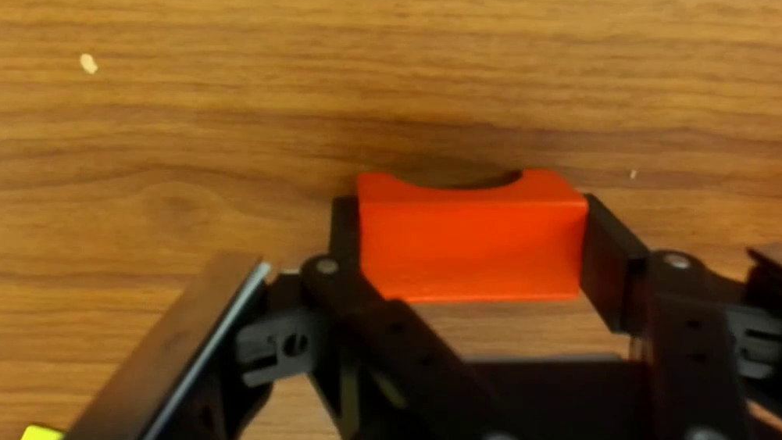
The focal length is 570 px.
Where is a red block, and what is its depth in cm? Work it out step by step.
Location: (473, 248)
Edges: (472, 189), (474, 302)
Size in pixels = sqrt((474 - 472)**2 + (302 - 189)**2) = 113 px
True size ~ 3.1 cm
Depth = focal length * true size / size in pixels = 570 * 3.1 / 113 = 15.6 cm
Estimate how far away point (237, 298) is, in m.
0.109
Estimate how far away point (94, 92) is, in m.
0.172
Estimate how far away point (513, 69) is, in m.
0.172
